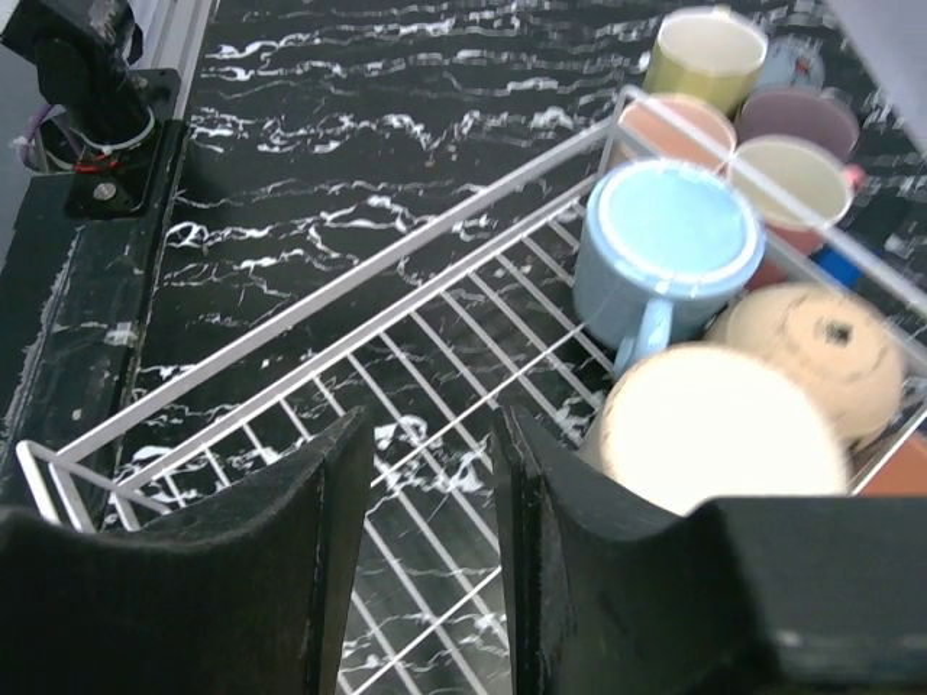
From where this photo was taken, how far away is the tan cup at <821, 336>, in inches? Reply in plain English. Along the camera's viewing axis, the tan cup at <821, 336> is 11.1 inches out.
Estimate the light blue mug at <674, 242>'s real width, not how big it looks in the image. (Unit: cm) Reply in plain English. The width of the light blue mug at <674, 242> is 11.7 centimetres.
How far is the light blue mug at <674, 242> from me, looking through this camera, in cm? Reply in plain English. The light blue mug at <674, 242> appears at a camera distance of 31.7 centimetres.
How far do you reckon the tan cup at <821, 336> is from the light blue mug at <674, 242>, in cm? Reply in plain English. Going straight from the tan cup at <821, 336> to the light blue mug at <674, 242> covers 8.9 centimetres.
